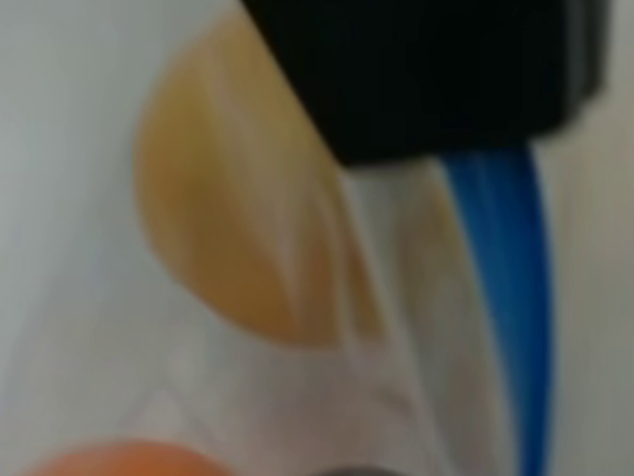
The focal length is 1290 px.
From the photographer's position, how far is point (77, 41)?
1.275 feet

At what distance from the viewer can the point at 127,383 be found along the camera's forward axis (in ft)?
1.189

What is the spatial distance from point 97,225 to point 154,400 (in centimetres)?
5.7

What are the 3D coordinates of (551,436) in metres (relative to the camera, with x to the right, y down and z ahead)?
(0.049, 0.042, 0.270)

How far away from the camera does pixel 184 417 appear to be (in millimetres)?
344

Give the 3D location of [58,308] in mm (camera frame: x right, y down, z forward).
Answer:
(-76, 21, 389)

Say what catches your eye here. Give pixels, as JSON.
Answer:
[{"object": "yellow pear", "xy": [238, 220]}, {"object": "bag", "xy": [366, 415]}]

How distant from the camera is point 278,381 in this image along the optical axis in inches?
12.55

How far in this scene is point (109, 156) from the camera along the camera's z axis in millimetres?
375

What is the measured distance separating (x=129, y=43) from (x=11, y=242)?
79mm

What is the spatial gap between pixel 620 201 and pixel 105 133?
0.558 feet

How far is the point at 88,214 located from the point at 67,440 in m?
0.066

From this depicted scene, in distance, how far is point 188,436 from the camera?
1.120 feet

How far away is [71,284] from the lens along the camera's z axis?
1.263 feet

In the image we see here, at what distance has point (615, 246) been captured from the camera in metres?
0.261
